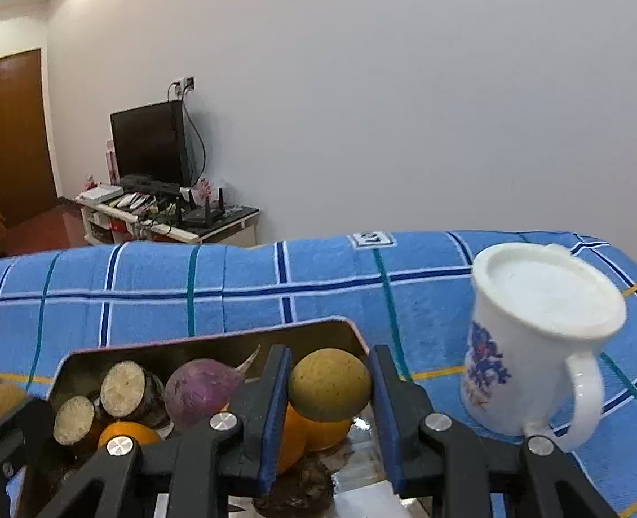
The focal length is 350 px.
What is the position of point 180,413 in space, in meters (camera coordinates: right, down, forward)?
(-0.073, 0.080, 0.158)

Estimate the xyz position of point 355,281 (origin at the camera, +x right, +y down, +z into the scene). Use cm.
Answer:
(2.8, 1.7, 26.4)

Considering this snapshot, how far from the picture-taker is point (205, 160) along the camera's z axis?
5.347 ft

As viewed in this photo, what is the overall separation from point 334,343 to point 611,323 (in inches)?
6.79

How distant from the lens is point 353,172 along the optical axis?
1224 millimetres

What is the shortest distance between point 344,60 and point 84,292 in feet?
3.700

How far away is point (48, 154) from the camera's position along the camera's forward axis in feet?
10.202

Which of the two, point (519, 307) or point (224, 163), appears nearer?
point (519, 307)

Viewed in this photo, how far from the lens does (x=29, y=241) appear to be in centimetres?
253.5

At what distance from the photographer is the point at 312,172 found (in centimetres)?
132.5

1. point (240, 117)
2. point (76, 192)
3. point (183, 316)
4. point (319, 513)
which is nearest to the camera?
point (319, 513)

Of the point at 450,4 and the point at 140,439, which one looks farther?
the point at 450,4

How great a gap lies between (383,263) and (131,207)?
5.777 feet

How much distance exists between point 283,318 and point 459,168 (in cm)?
94.5

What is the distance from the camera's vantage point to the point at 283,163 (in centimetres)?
138.0

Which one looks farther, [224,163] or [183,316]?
[224,163]

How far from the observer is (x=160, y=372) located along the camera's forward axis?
199 millimetres

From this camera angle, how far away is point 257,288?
0.260 meters

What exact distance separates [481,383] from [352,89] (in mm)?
1136

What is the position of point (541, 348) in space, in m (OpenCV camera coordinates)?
(0.106, 0.042, 0.136)

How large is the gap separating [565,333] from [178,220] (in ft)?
4.792

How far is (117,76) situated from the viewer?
1.854 meters

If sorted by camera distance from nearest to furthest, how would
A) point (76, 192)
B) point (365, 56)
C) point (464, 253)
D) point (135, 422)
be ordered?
point (135, 422)
point (464, 253)
point (365, 56)
point (76, 192)
